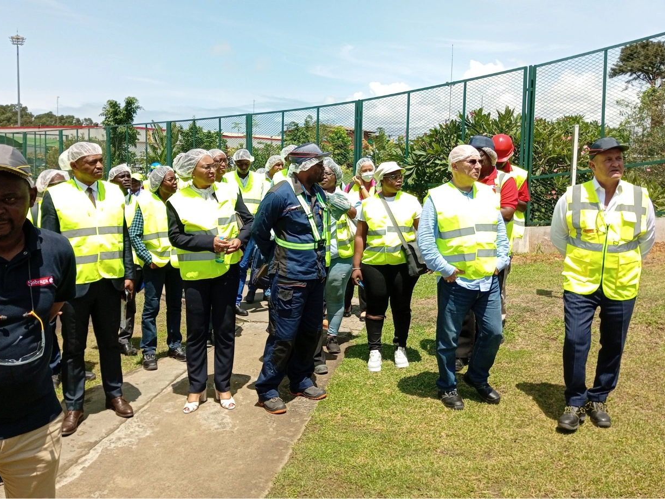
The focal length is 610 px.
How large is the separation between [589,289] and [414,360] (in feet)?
7.31

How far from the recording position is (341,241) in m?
6.69

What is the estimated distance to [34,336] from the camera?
2520 millimetres

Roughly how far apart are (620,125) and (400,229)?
271 inches

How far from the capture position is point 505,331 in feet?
22.8

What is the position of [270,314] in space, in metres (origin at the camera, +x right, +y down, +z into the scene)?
(-0.53, 0.56, 5.27)

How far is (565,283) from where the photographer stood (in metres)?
4.70

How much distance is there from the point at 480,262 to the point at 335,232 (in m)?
2.11

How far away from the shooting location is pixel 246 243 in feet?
17.6

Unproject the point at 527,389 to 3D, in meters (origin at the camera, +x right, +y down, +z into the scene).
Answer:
(1.70, 1.22, 5.36)

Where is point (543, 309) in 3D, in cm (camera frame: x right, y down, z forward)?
(262, 75, 763)

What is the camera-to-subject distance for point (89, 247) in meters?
4.86

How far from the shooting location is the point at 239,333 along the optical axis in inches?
307

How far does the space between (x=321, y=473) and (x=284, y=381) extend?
208 cm

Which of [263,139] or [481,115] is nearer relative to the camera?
[481,115]

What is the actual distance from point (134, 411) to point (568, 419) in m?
3.49

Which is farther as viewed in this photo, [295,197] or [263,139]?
[263,139]

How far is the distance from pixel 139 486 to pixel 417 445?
1889 mm

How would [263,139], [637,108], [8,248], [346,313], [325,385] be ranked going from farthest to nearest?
[263,139]
[637,108]
[346,313]
[325,385]
[8,248]

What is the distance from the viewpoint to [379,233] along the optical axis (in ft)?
19.3

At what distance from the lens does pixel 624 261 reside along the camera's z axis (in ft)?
14.7

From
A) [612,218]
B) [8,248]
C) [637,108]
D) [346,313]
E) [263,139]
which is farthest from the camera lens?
[263,139]

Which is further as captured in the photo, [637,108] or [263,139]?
[263,139]
